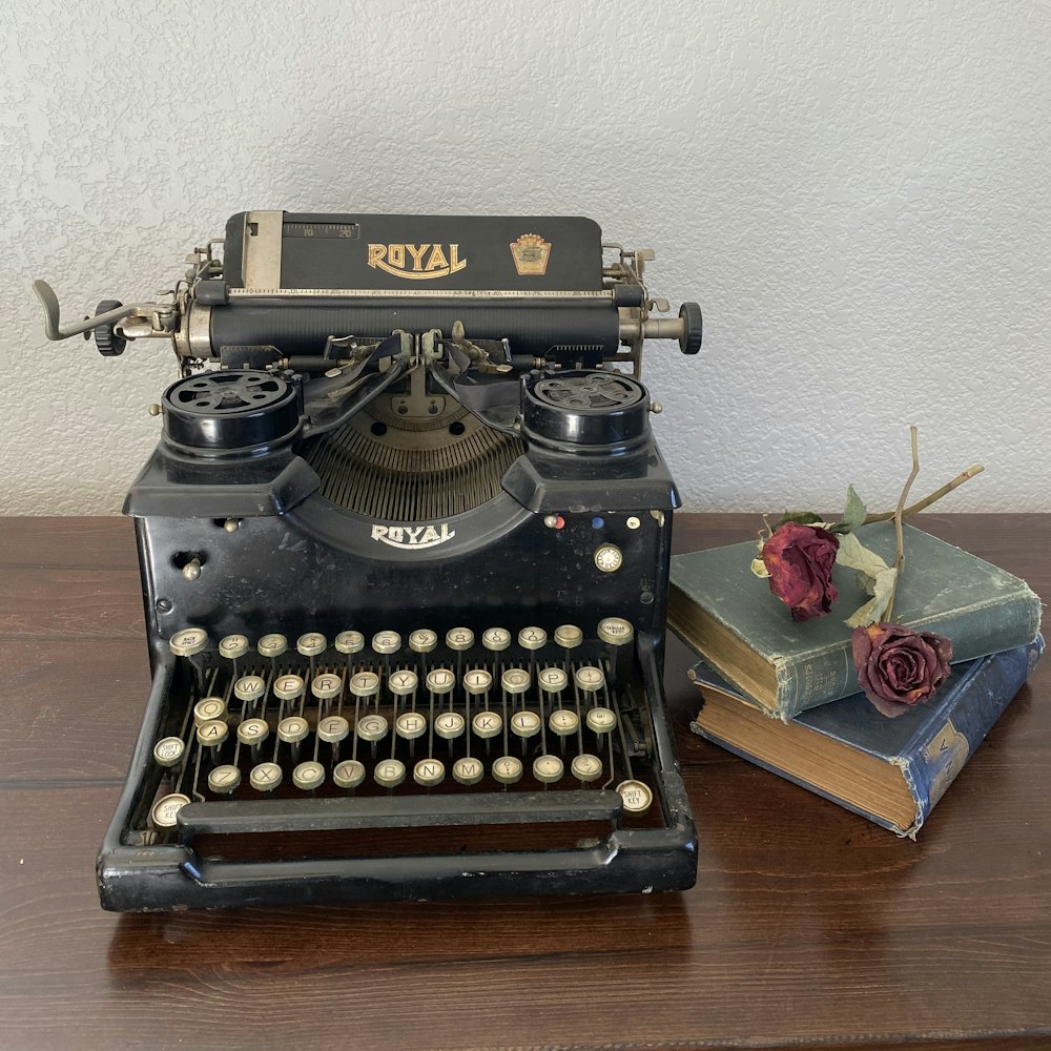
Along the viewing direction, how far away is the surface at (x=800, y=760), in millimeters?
Its depth is about 861 mm.
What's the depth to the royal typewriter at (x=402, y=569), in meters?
0.843 m, roughly.
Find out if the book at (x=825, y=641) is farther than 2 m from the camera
No
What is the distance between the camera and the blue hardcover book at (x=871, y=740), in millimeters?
Roughly 824 mm.
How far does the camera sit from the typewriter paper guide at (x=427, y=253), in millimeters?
973 mm, roughly.
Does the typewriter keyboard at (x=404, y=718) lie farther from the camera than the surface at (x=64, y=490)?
No
